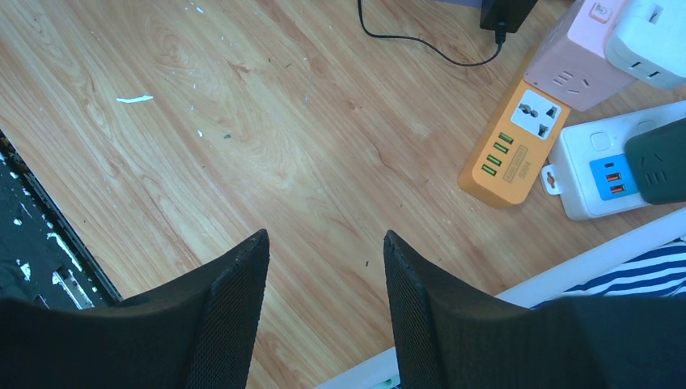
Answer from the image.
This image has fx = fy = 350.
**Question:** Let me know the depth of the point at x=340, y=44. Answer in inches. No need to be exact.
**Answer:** 13 inches

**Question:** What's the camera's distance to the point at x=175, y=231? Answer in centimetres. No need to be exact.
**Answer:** 30 centimetres

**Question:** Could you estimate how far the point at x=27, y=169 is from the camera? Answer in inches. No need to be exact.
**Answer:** 12 inches

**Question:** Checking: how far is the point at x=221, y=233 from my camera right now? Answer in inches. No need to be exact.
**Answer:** 12 inches

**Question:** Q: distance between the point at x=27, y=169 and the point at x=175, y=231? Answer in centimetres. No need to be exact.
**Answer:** 15 centimetres

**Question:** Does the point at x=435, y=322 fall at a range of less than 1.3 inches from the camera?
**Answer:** No

